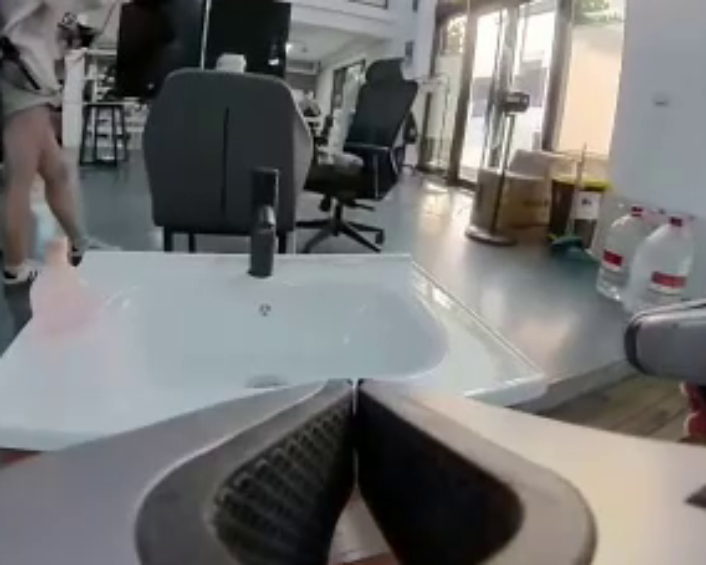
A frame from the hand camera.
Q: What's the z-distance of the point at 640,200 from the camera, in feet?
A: ~7.5 feet
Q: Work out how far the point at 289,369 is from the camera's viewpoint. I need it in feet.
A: ~1.4 feet
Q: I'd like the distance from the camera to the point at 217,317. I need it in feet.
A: ~1.7 feet
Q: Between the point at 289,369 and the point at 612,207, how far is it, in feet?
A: ~9.5 feet
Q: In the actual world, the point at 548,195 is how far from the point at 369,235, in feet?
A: ~5.6 feet
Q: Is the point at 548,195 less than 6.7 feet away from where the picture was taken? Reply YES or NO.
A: NO
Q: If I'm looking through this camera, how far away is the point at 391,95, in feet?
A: ~6.4 feet
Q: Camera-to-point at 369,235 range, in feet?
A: ~7.6 feet
